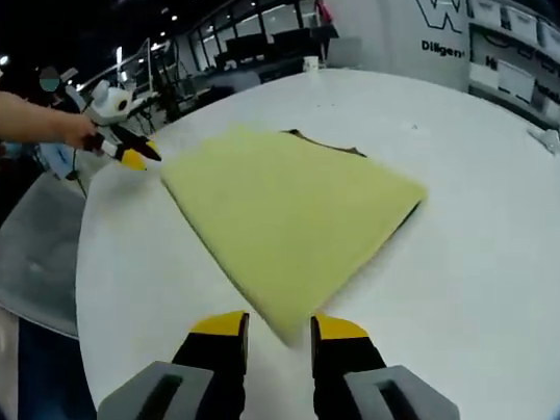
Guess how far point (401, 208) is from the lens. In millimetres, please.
Somewhere near 190 millimetres.

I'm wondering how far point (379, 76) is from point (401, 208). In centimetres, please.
It comes to 82.6 centimetres.

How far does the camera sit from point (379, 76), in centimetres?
Roughly 72.6 centimetres from the viewpoint.

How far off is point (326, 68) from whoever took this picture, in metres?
It's roughly 2.116 metres from the lens.

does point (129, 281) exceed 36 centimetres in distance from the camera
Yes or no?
no

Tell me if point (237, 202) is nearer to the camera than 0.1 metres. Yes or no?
no

